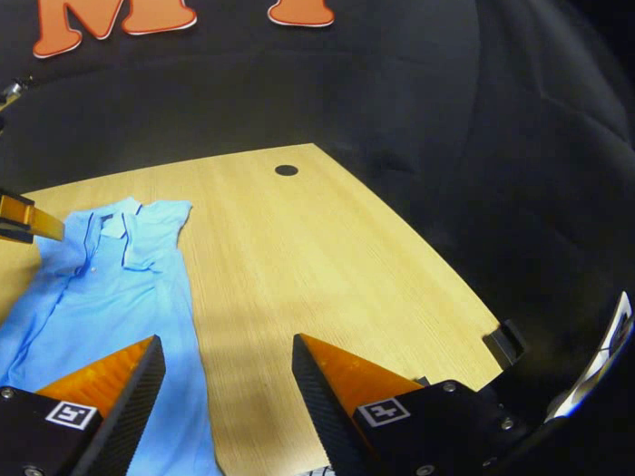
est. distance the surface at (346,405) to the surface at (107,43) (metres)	0.665
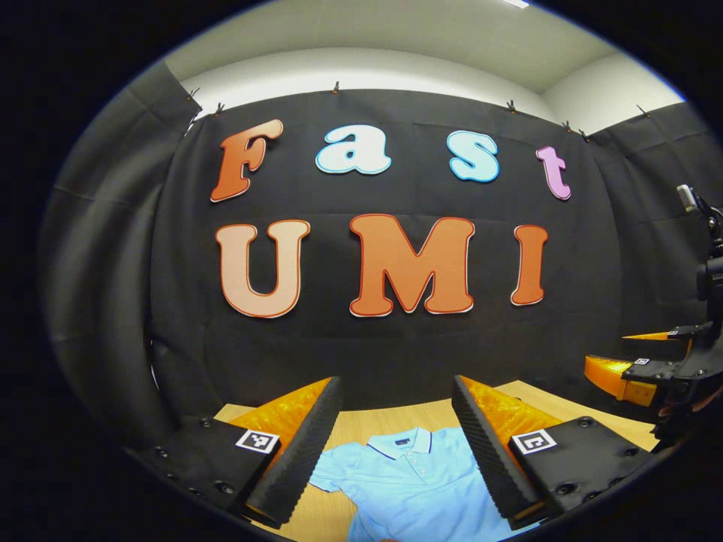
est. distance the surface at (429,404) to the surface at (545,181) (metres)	1.048
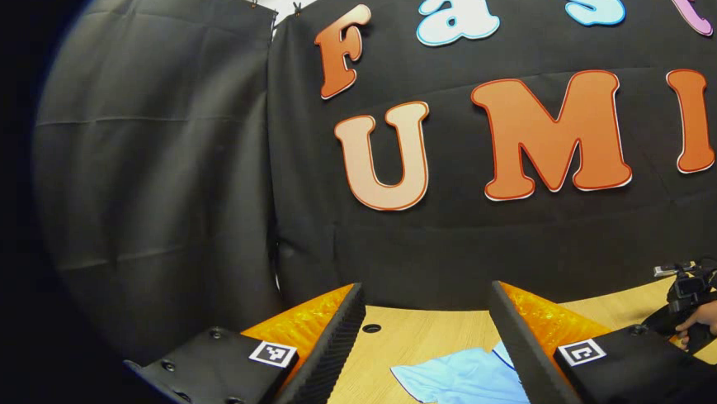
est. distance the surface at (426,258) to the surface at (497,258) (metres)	0.199
